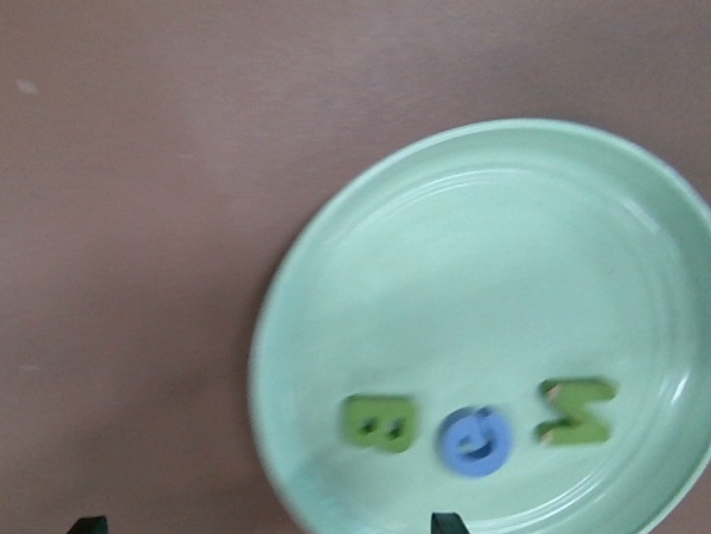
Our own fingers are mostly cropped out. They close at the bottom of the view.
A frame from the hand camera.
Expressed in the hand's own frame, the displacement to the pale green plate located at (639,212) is 14.4 cm right, 9.8 cm up and 6.1 cm forward.
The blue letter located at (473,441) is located 11.4 cm from the end effector's fingertips.
